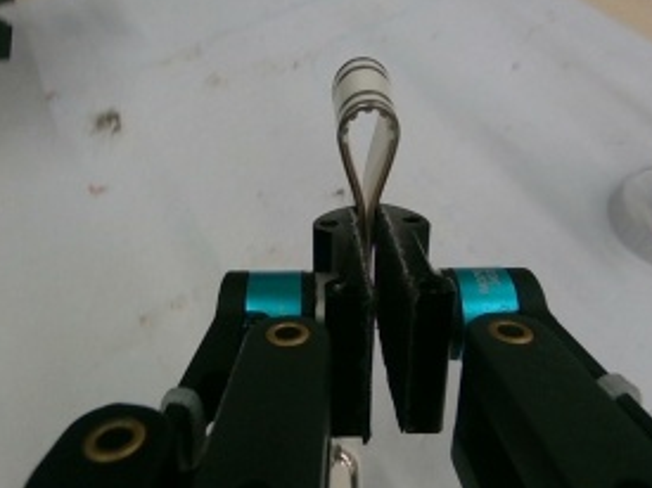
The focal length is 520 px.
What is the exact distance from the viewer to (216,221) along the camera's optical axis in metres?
0.272

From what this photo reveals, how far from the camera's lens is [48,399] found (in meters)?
0.222

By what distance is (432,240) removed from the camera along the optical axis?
262 mm

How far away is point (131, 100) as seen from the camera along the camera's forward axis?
0.328 m

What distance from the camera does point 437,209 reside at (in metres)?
0.272

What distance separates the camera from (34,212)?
279 mm

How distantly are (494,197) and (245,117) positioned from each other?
0.155 metres

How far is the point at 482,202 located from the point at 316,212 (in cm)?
8.8

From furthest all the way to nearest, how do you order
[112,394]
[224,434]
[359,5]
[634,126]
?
1. [359,5]
2. [634,126]
3. [112,394]
4. [224,434]

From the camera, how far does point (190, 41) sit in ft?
1.183

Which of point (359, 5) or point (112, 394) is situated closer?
point (112, 394)

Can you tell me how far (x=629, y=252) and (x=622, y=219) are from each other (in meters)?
0.017

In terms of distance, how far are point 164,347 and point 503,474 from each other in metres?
0.197

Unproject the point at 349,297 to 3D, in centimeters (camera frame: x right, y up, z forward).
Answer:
(0.3, -0.8, 7.7)

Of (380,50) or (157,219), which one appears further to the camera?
(380,50)

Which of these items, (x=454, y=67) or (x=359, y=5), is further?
(x=359, y=5)

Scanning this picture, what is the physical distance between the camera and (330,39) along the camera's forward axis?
35.7 cm

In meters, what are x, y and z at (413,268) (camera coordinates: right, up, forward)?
(0.014, -0.004, 0.081)

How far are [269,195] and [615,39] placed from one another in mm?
261

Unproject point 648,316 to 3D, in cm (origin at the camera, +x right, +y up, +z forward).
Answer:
(14.6, -3.3, 23.6)

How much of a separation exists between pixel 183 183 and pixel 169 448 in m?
0.251

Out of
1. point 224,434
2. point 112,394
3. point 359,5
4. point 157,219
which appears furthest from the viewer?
point 359,5

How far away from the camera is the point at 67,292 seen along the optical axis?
251 mm
